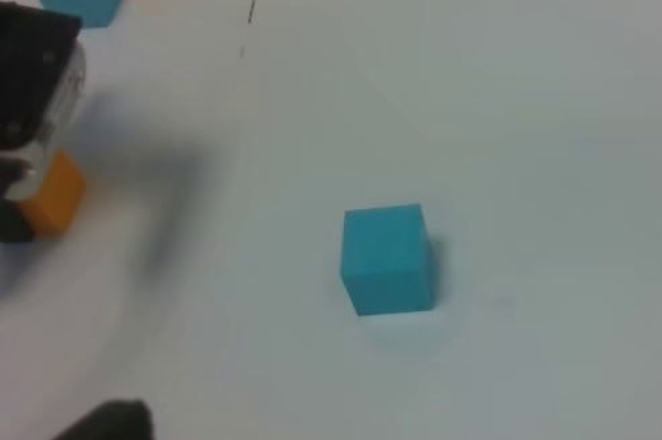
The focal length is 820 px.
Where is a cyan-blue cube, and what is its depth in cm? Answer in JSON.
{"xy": [386, 259], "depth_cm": 39.1}
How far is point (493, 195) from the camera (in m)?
0.46
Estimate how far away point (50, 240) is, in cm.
46.7
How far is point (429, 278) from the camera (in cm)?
40.9
